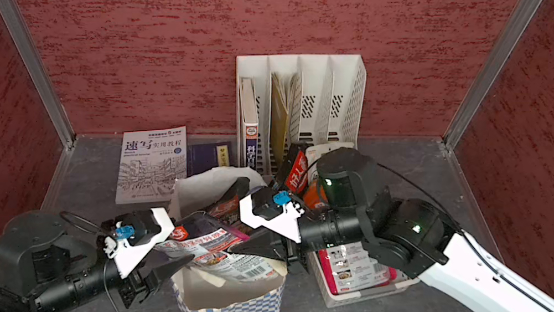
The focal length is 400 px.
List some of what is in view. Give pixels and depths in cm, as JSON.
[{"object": "brown folders in organizer", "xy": [285, 104], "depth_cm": 98.6}]
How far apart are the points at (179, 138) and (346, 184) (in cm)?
80.6
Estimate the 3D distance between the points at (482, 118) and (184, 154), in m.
0.85
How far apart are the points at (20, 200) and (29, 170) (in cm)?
8.9
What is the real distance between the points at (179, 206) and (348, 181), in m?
0.43
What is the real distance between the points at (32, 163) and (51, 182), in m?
0.13
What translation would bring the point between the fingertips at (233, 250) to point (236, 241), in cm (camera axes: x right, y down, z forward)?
0.4, -1.6, -1.6
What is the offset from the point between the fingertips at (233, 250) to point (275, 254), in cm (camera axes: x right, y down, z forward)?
6.0, -0.1, -3.2
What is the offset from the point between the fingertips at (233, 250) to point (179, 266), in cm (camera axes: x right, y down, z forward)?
-6.9, 0.8, -6.3
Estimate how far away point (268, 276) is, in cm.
64.2
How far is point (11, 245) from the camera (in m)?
0.38
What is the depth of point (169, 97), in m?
1.16
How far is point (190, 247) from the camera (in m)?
0.56
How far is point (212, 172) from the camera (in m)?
0.80
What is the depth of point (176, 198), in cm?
81.9
